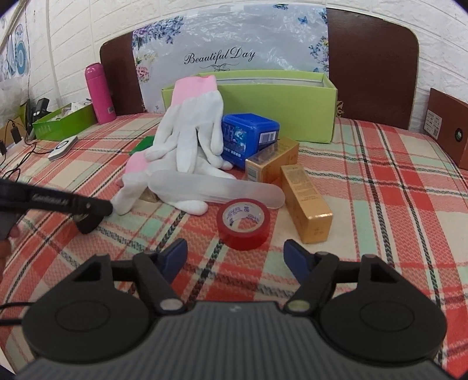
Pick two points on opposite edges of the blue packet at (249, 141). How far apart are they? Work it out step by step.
Physical size ≈ 6.5 cm
Edge pixels: (223, 141), (276, 141)
Size in the image = 276 − 223 = 53 px
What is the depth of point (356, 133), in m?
0.332
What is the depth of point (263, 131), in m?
0.239
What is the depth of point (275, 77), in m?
0.402
